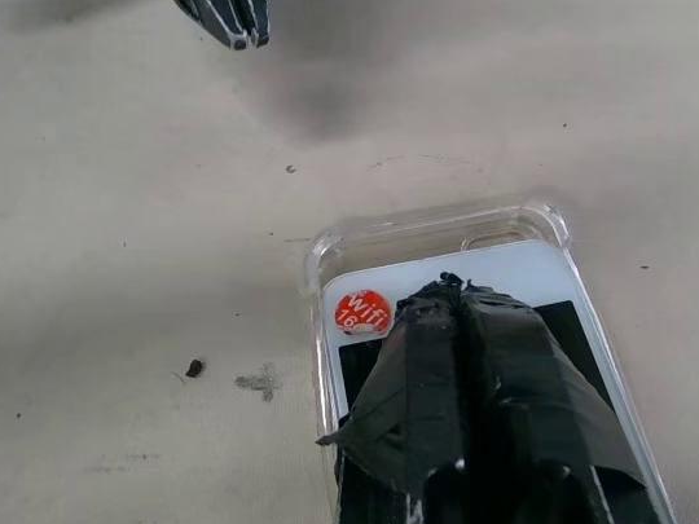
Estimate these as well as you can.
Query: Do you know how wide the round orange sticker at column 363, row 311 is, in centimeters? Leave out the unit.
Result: 1.1
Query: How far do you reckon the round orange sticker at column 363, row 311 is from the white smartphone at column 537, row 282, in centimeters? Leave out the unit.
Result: 3.7
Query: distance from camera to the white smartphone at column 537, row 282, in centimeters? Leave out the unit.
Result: 10.8
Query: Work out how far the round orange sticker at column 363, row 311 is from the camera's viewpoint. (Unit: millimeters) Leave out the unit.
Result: 103
